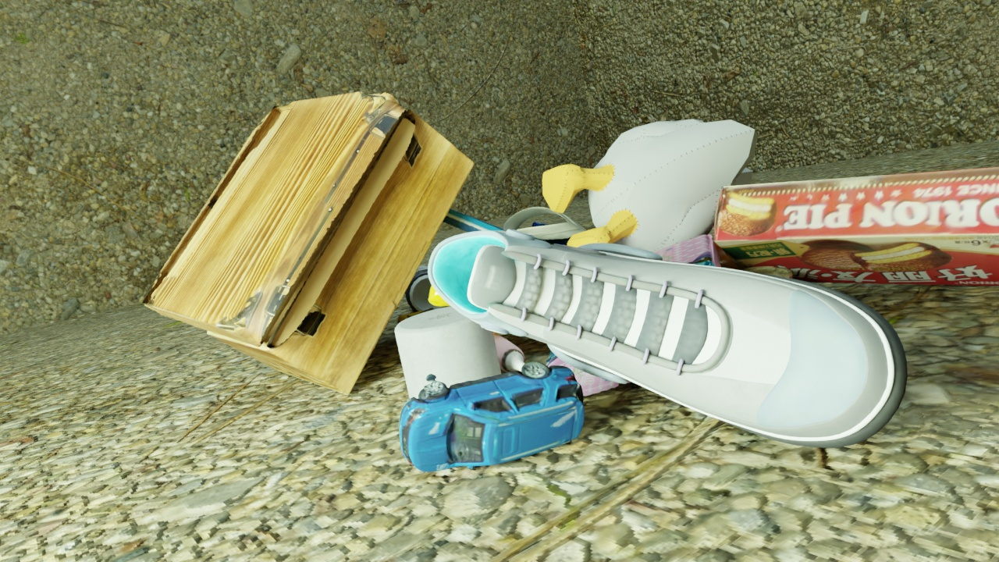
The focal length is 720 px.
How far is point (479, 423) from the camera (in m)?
0.420
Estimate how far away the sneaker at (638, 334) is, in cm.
40.5
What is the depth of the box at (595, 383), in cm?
61.6
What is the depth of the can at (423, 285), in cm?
105.2
